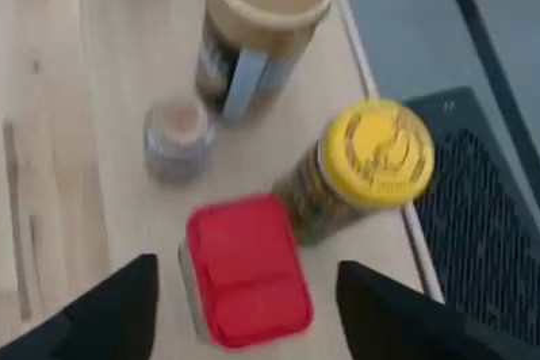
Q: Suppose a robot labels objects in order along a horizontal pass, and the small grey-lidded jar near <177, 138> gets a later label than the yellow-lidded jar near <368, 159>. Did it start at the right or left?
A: right
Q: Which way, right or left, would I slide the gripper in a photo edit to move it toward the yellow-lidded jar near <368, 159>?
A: right
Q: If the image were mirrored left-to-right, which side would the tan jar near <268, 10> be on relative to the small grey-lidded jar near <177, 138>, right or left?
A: left
